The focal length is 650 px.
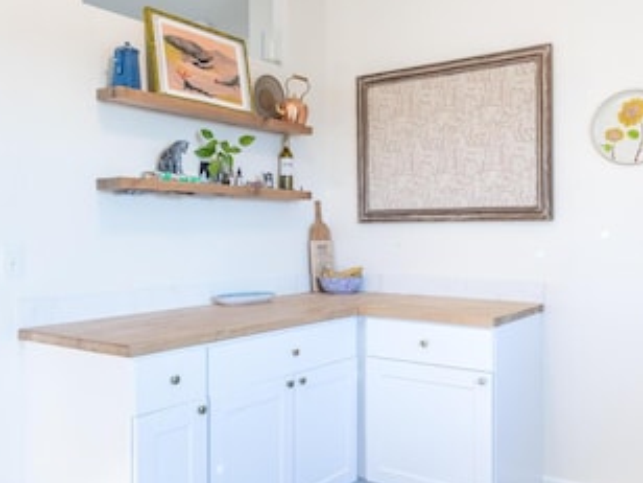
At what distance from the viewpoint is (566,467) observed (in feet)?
9.64

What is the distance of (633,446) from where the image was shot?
2.78 metres

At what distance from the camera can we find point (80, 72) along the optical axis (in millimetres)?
2434

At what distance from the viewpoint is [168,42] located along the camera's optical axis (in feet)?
8.81

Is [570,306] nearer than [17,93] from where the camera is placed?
No

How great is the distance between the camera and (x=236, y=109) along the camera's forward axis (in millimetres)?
2913

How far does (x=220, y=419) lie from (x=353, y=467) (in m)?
0.90

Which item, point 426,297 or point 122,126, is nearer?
point 122,126

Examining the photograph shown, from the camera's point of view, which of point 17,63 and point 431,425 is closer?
point 17,63

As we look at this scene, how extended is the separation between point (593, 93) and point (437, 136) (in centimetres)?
73

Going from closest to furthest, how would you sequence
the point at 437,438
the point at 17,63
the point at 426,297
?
1. the point at 17,63
2. the point at 437,438
3. the point at 426,297

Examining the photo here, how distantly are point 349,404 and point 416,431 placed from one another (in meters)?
0.30

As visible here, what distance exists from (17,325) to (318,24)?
86.3 inches

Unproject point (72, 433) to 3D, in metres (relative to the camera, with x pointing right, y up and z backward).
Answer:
(-0.79, -0.61, -2.09)

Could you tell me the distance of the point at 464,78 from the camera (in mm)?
3110

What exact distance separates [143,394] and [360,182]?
185cm

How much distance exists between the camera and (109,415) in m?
1.97

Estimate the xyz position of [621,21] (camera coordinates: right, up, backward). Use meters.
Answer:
(1.29, 0.94, -2.76)

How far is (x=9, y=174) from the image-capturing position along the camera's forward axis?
222cm

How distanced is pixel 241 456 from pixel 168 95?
141cm

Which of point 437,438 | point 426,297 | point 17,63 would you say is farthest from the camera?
point 426,297

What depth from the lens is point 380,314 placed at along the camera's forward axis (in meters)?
2.81

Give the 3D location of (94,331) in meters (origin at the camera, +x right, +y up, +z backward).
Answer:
(-0.75, -0.30, -2.18)
